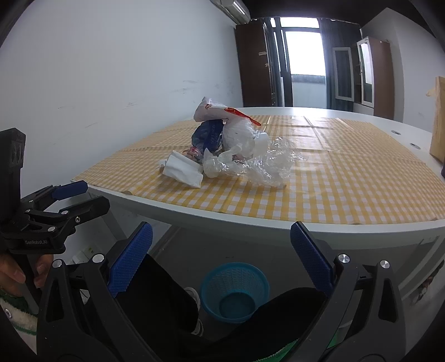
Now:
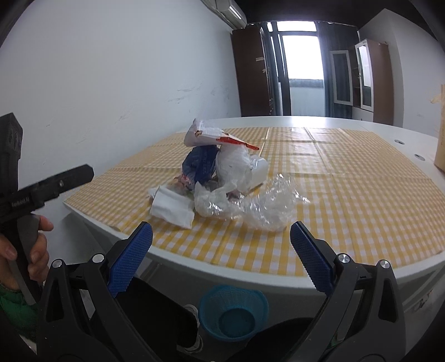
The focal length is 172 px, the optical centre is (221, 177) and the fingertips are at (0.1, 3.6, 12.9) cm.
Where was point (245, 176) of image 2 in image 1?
[248, 143]
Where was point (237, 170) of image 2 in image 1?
[242, 137]
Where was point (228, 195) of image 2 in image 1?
[234, 157]
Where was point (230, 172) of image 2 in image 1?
[236, 138]
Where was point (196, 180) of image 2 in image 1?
[205, 148]
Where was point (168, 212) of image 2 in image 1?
[180, 172]
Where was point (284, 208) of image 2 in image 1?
[284, 166]
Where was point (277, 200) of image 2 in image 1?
[278, 159]
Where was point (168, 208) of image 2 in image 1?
[181, 169]
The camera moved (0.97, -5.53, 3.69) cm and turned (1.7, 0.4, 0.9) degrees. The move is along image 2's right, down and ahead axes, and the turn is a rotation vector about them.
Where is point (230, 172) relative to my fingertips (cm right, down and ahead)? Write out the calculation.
Match in image 1: (236, 138)
Lens distortion: small
With the camera's turn undone = (236, 138) rotated by (-1.7, -0.4, -0.9) degrees = (234, 143)
Shift in y = 143 - 172 = -29 px
Pixels from centre = 143 - 177 = -34 px
Depth = (focal length × move down - pixels from centre × move ahead) / shift = (172 × (-5.53) - (-34) × 3.69) / (-29) = (-951.16 - (-125.46)) / (-29) = -825.7 / (-29) = 28.5 cm
Right of the camera ≈ 1.6 cm
Down from the camera ≈ -0.7 cm
From the fingertips = (right, down, depth) - fingertips = (1.6, -0.7, 28.5) - (0.1, 3.6, 12.9) = (1.5, -4.3, 15.6) cm
Between the fingers? no
